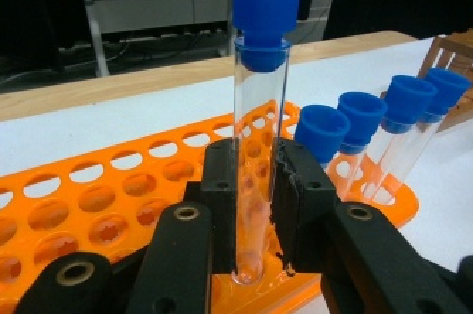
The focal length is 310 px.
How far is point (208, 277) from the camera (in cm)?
5.5
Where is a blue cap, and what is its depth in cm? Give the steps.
Position in the image: (323, 123)
Opposite edges: (298, 120), (341, 143)
Apparent size = √((341 − 298)² + (143 − 120)²) = 49 px
True size ≈ 1.4 cm
Depth = focal length × true size ÷ apparent size = 310 × 1.4 ÷ 49 = 8.9 cm
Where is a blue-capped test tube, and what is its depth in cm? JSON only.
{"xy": [411, 92], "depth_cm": 11.1}
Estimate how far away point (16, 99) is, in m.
0.35
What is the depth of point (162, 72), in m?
0.42
